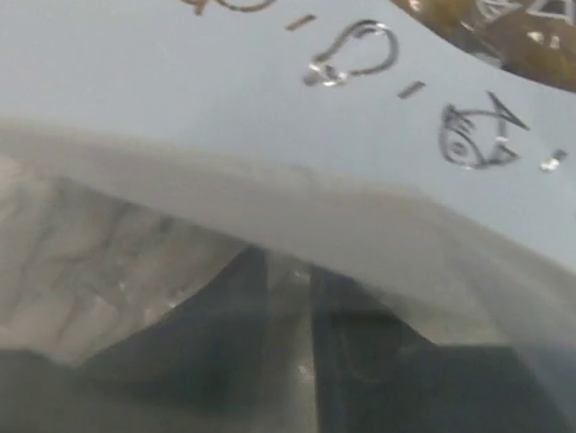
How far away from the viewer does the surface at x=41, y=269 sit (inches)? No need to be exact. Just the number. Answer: 5
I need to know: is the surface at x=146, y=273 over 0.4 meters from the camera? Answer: no
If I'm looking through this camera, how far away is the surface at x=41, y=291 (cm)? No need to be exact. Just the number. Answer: 14
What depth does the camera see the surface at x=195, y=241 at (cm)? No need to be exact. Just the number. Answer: 15
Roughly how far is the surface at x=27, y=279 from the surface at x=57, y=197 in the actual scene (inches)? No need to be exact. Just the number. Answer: 1
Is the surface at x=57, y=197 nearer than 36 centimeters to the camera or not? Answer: yes
